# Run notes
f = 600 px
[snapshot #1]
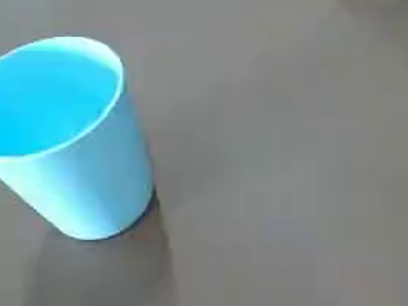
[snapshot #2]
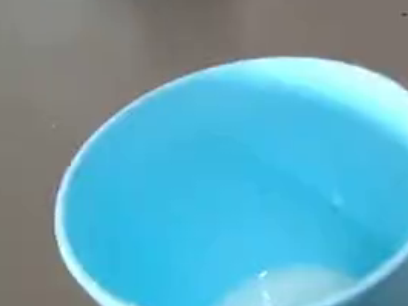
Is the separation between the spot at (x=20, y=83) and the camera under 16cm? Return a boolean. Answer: False
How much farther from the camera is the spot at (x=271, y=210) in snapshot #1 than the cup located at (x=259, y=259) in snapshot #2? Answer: 13.4cm
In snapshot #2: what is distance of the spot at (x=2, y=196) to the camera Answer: 26.6cm
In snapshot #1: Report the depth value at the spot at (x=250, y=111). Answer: 35.9cm
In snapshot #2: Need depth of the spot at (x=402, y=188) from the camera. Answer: 13.1cm
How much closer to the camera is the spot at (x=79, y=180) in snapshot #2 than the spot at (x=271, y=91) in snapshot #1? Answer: 23.8cm
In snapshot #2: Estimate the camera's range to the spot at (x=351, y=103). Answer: 13.5cm
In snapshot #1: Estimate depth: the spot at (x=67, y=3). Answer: 47.3cm
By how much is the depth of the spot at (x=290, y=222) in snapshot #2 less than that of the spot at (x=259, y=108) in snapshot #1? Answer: 19.0cm
